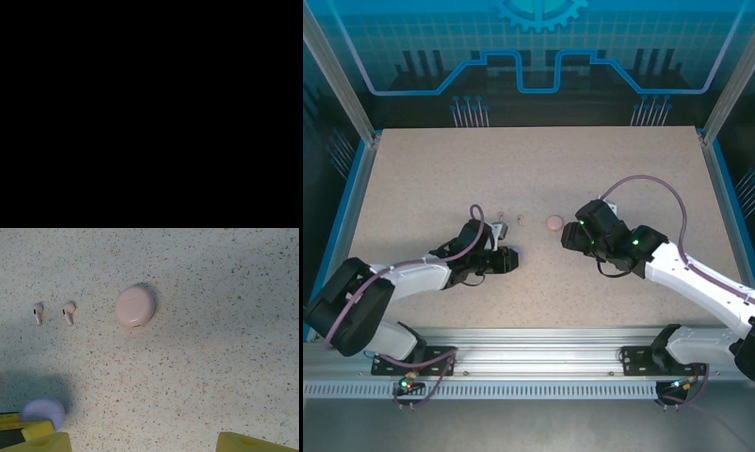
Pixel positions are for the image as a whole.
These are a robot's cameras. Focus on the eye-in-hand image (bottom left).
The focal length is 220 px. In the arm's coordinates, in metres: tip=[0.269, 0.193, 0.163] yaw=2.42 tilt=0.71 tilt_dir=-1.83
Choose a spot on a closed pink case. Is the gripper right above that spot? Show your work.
Closed pink case: at (135, 305)
Spot straight below the gripper: (193, 416)
Offset right in the image ≈ -0.059 m
Offset up in the image ≈ 0.126 m
Image right, in the arm's axes = (cos(yaw), sin(yaw)) = (cos(2.42), sin(2.42)) = (-0.751, 0.661)
Image up, in the arm's axes = (-sin(yaw), cos(yaw)) = (-0.661, -0.751)
Move = offset right × image right + offset up × image up = -0.059 × (-0.751, 0.661) + 0.126 × (-0.661, -0.751) = (-0.039, -0.134) m
Goal = tip + move = (0.269, 0.193) + (-0.039, -0.134) = (0.230, 0.059) m
Length of the move = √((-0.039)² + (-0.134)²) = 0.140 m
Lined up (within 0.02 m)? 0.140 ≥ 0.02, so no
